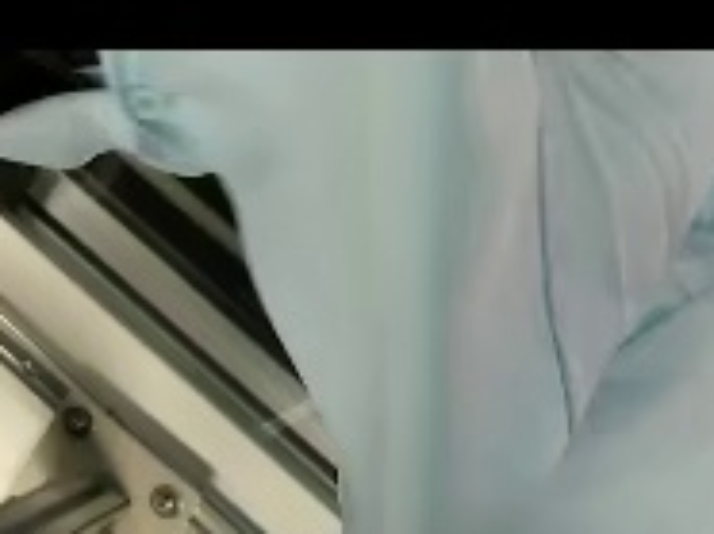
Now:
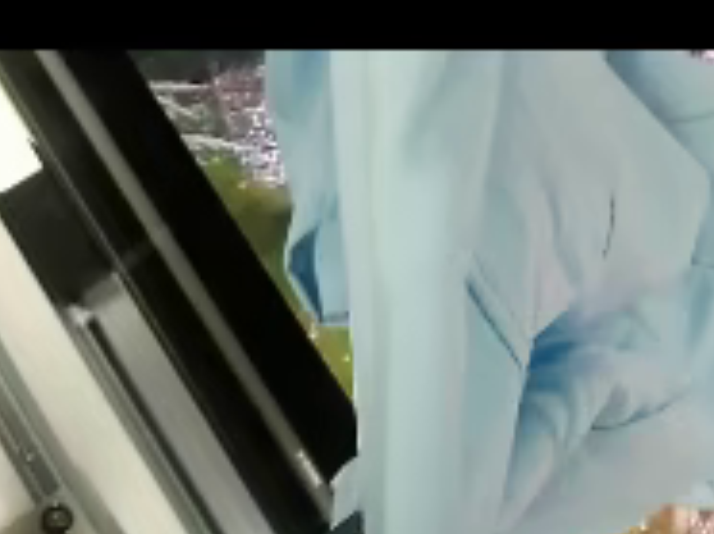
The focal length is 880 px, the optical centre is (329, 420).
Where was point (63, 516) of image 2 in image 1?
[81, 416]
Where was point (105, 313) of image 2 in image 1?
[48, 197]
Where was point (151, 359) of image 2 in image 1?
[108, 231]
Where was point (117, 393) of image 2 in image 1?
[89, 277]
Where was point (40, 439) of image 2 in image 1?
[37, 345]
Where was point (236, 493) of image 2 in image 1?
[236, 342]
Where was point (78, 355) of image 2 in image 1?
[39, 250]
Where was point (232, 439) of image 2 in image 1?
[214, 289]
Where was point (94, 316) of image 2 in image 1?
[39, 205]
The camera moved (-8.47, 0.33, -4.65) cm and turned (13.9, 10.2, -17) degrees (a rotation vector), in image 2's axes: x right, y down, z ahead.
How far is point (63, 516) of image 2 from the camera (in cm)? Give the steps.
In image 1: (81, 416)
Lens distortion: small
Without the rotation = (81, 416) rotated by (-13.9, -10.2, 17) degrees = (-124, 533)
Parallax in x = -124 − 63 = -187 px
Pixels from centre = -124 − 329 = -453 px
Depth = (focal length × move right − pixels from centre × move ahead) ÷ parallax = (880 × (-8.47) − (-453) × (-4.65)) ÷ (-187) = (-7453.6 − 2106.45) ÷ (-187) = -9560.05 ÷ (-187) = 51.1 cm
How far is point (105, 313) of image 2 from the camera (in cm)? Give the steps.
In image 1: (48, 197)
Lens distortion: small
Without the rotation = (48, 197) rotated by (-13.9, -10.2, 17) degrees = (-68, 308)
Parallax in x = -68 − 105 = -173 px
Pixels from centre = -68 − 329 = -397 px
Depth = (focal length × move right − pixels from centre × move ahead) ÷ parallax = (880 × (-8.47) − (-397) × (-4.65)) ÷ (-173) = (-7453.6 − 1846.05) ÷ (-173) = -9299.65 ÷ (-173) = 53.8 cm
